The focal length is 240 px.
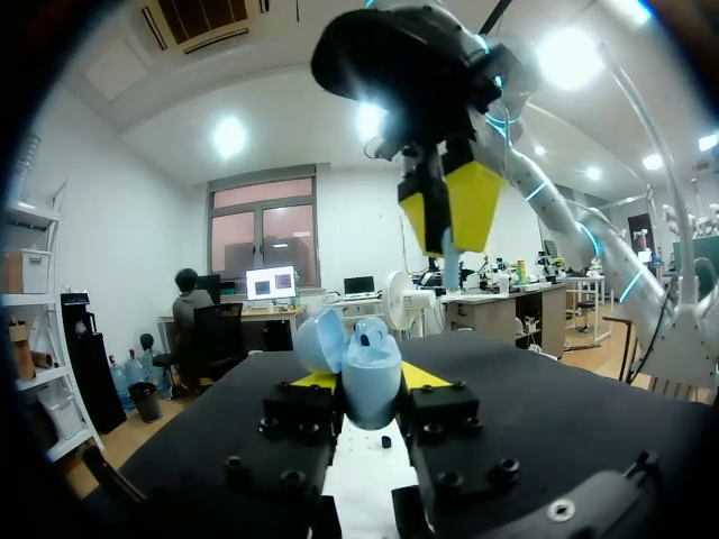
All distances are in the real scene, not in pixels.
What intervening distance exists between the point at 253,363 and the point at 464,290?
1844 millimetres

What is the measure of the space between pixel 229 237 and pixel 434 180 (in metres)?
3.365

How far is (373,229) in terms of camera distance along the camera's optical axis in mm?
2841

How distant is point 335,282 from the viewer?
276.7 cm

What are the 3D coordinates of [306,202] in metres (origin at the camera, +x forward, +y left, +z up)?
(2.903, 0.832, 0.936)

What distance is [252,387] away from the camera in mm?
378

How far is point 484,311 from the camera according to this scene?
4.718ft

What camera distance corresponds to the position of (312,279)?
285.0 cm

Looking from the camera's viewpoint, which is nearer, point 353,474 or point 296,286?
point 353,474

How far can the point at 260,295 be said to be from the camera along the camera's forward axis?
7.497ft

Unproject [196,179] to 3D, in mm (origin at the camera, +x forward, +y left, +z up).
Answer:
(2381, 2372, 1303)

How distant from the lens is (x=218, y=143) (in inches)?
73.07

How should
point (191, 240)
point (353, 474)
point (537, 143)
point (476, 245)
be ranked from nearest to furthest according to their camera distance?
point (476, 245)
point (353, 474)
point (537, 143)
point (191, 240)

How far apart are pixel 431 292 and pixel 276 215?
8.031 ft

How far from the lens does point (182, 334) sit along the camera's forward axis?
1.348 metres

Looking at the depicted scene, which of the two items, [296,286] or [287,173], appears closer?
[296,286]

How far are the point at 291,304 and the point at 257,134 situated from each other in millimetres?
1835

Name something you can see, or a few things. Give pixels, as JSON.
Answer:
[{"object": "light blue earbud case", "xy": [371, 371]}]
